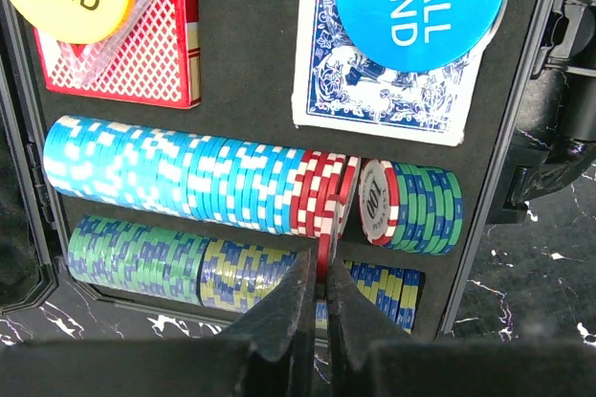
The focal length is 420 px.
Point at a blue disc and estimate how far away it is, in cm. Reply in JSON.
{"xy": [417, 18], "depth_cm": 12.4}
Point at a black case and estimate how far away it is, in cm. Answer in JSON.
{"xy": [249, 11], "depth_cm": 15.1}
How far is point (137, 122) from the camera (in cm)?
18.1
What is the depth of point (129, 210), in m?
0.201
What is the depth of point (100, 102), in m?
0.179
